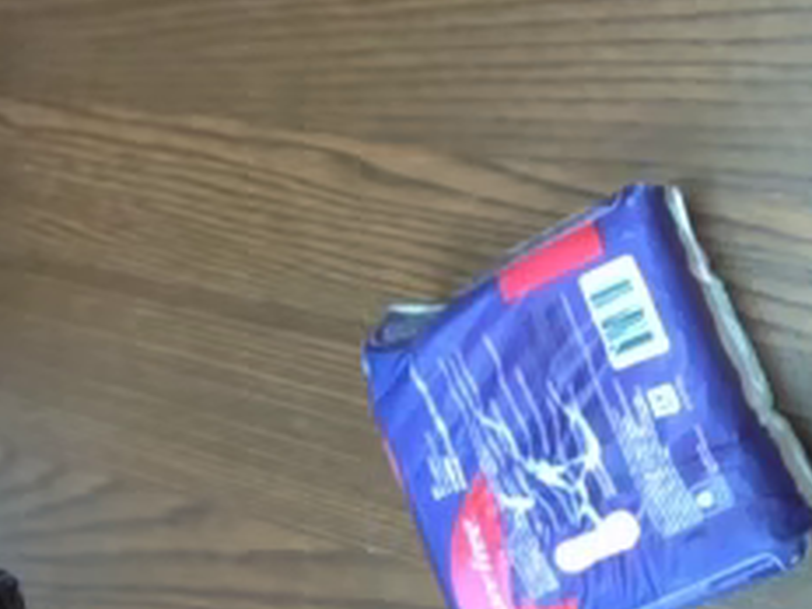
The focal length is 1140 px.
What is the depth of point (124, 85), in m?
0.51
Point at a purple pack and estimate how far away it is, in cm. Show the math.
Location: (610, 484)
Opposite edges: (421, 523), (755, 354)
Apparent span = sqrt((755 - 421)^2 + (523 - 354)^2) = 374 px
Actual span ≈ 12.6 cm
Depth = focal length * actual span / apparent span = 1140 * 12.6 / 374 = 38.4 cm
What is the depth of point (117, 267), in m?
0.51
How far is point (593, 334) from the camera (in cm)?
36.0
